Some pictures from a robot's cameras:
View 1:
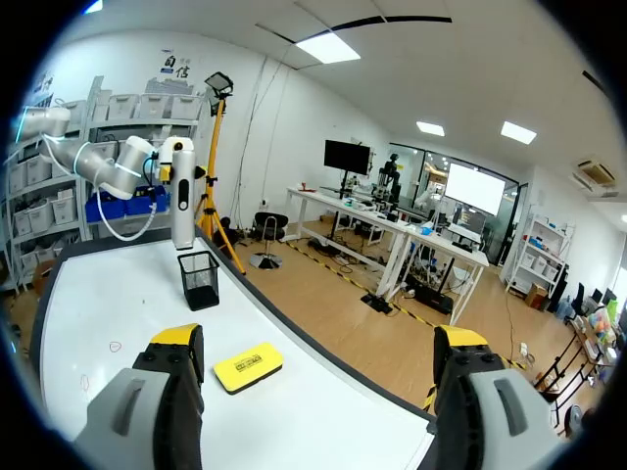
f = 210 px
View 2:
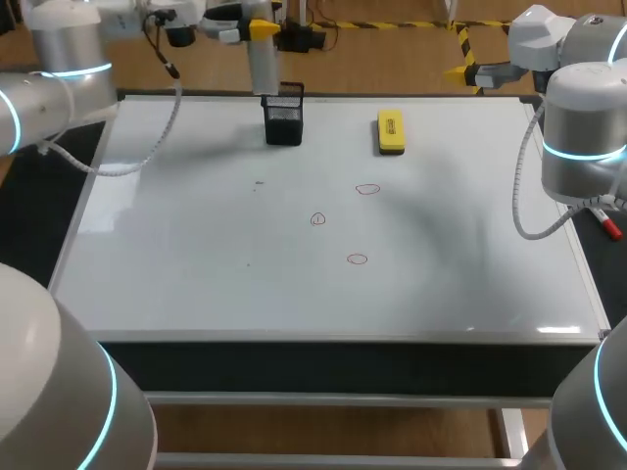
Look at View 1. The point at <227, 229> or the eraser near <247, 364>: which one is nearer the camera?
eraser near <247, 364>
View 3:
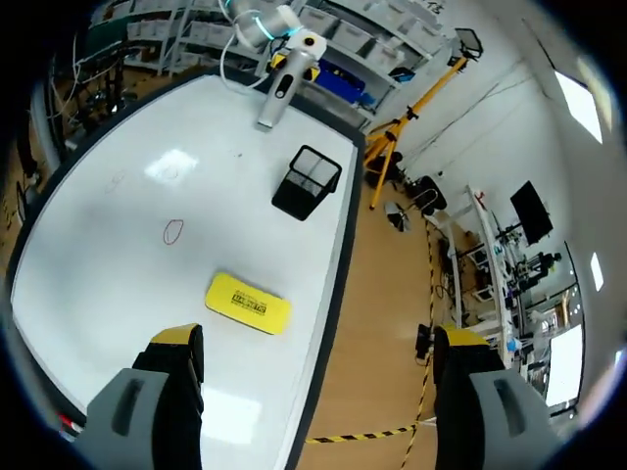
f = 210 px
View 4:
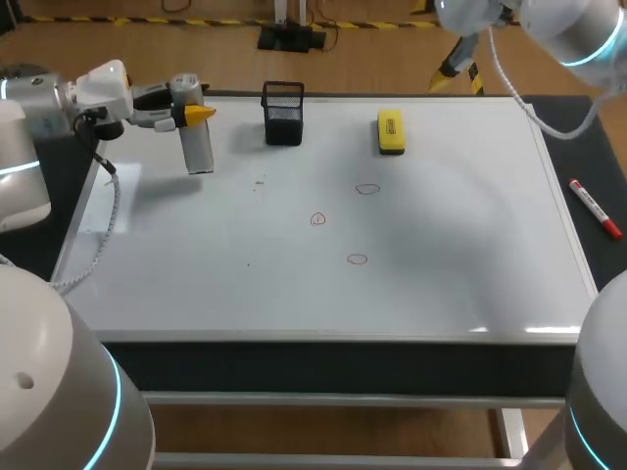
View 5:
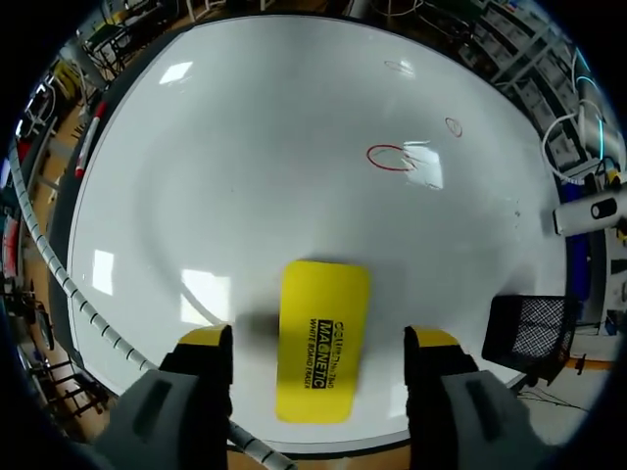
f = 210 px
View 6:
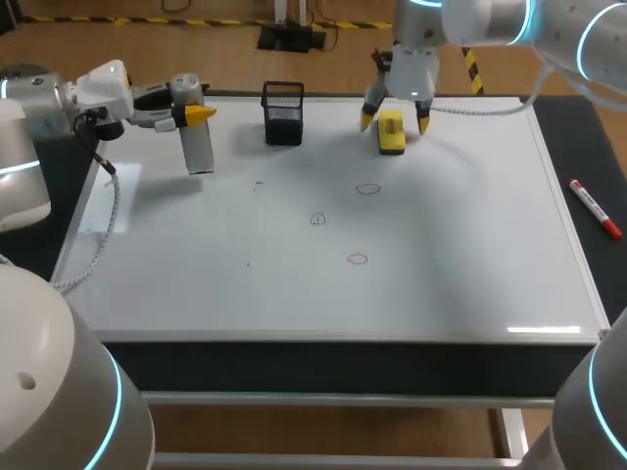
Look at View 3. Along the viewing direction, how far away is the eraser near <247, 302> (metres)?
0.24
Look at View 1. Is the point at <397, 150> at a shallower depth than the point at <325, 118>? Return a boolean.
false
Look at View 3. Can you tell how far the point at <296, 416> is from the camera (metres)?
0.22
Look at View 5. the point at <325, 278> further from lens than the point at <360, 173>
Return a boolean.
false
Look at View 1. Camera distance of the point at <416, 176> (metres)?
5.15
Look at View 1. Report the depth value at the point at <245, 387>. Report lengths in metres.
0.23
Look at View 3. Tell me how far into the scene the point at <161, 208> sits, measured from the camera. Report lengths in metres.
0.25
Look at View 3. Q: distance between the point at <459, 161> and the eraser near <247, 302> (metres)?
2.97
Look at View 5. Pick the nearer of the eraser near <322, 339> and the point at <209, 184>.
eraser near <322, 339>
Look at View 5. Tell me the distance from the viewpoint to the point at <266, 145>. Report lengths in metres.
0.15
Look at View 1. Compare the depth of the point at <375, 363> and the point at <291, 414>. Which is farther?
point at <375, 363>
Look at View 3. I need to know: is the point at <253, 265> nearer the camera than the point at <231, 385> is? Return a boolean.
false
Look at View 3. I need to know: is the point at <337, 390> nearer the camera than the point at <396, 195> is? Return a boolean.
true
